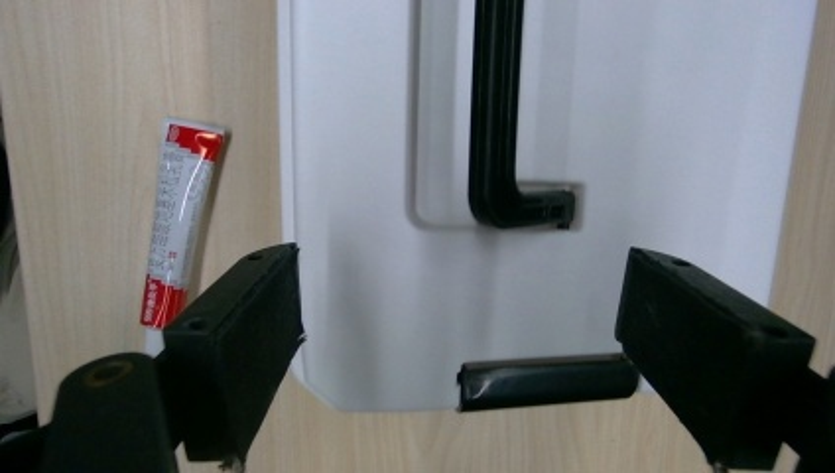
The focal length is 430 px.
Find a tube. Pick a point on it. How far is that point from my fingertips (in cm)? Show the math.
Where the fingertips would meet: pixel (450, 261), depth ≈ 11.2 cm
Tube: pixel (178, 227), depth ≈ 23.8 cm
Forward = object depth - fingertip depth = 23.8 - 11.2 = 12.6 cm
Right of the fingertips ≈ -14.2 cm
Down from the fingertips ≈ -1.1 cm
Total distance = √(forward² + right² + down²) = √(12.6² + (-14.2)² + (-1.1)²) = 19.0 cm
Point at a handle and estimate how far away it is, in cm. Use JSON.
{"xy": [499, 127], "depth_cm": 12.2}
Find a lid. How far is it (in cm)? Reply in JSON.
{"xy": [591, 119], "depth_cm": 13.9}
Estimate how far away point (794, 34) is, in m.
0.136
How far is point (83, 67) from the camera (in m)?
0.232
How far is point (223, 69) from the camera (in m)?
0.246
